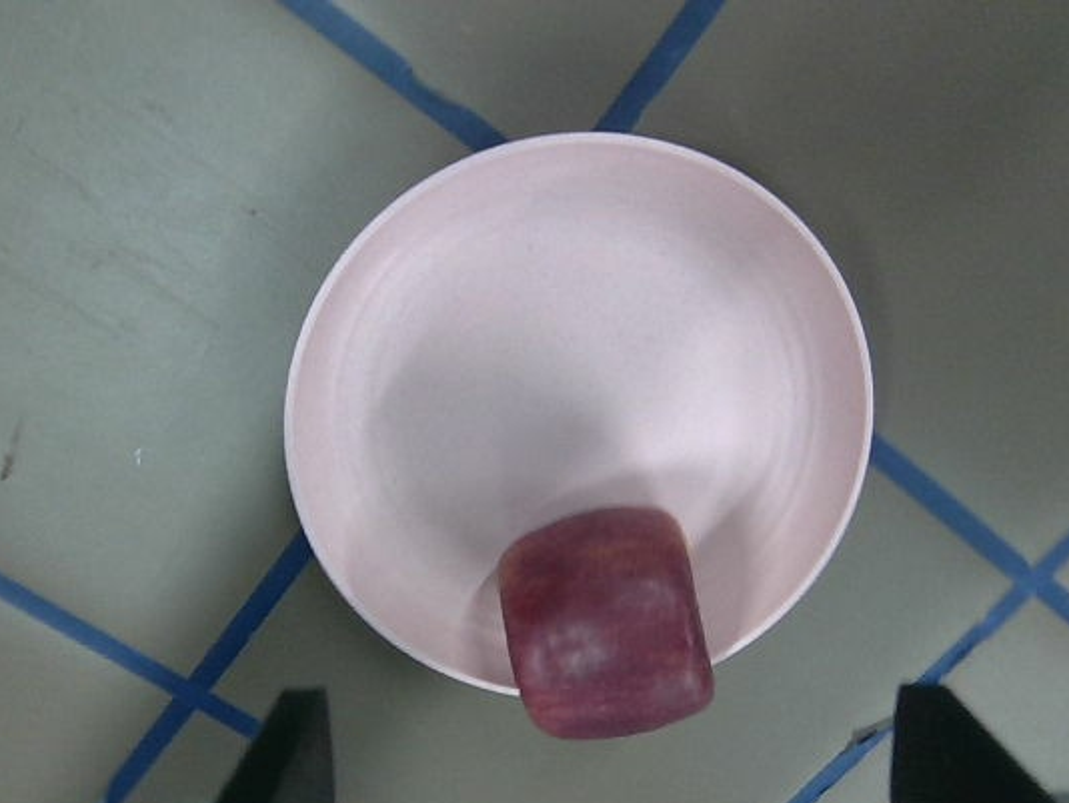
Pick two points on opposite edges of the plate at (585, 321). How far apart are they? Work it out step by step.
Actual size: about 19.2 cm
Edge pixels: (287, 450), (867, 364)
Size in pixels = sqrt((867 - 287)^2 + (450 - 364)^2) = 586 px
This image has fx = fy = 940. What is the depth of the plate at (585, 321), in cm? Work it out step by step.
Depth = focal length * actual size / size in pixels = 940 * 19.2 / 586 = 30.8 cm
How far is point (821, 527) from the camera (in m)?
0.331
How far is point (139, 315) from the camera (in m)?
0.318
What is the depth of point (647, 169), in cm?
29.1
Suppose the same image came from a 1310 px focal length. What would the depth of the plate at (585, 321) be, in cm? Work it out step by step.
Depth = focal length * actual size / size in pixels = 1310 * 19.2 / 586 = 42.9 cm
